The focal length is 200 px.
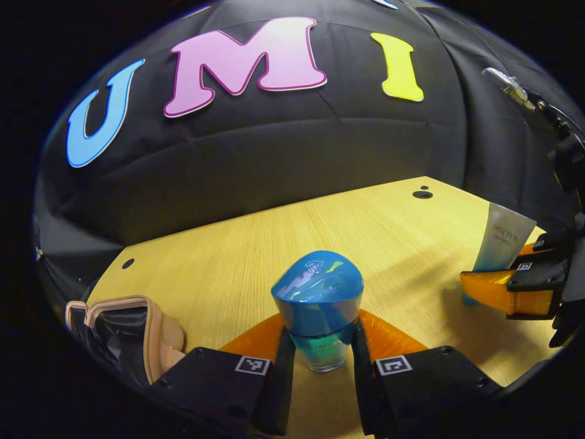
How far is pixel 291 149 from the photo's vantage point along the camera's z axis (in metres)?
0.420

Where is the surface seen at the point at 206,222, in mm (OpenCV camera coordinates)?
(-236, 7, 500)

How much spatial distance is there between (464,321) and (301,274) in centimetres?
18.7

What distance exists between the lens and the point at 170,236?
1.675 ft

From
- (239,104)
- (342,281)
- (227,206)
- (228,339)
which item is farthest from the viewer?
(227,206)

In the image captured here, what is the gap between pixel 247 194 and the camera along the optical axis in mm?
475

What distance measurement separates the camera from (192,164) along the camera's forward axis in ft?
1.311

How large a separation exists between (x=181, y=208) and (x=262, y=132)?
0.984 ft

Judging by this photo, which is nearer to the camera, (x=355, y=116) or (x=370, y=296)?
(x=370, y=296)

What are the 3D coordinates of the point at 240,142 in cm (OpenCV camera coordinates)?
(-12.0, -18.8, 39.0)

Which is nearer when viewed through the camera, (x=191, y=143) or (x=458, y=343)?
(x=458, y=343)

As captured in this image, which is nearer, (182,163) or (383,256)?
(383,256)

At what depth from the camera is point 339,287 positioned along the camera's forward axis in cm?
8.9

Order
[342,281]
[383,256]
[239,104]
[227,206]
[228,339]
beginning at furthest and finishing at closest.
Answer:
1. [227,206]
2. [239,104]
3. [383,256]
4. [228,339]
5. [342,281]

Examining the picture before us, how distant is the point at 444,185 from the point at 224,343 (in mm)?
644

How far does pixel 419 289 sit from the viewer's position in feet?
0.590

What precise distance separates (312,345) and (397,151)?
540 mm

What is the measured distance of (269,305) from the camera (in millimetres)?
223

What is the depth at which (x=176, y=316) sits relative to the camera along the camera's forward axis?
0.728 feet

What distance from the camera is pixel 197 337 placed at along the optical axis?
0.603ft

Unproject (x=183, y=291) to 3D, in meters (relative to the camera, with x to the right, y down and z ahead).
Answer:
(-0.191, 0.133, 0.276)

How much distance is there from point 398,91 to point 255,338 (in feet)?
1.951

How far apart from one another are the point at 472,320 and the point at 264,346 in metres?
0.201
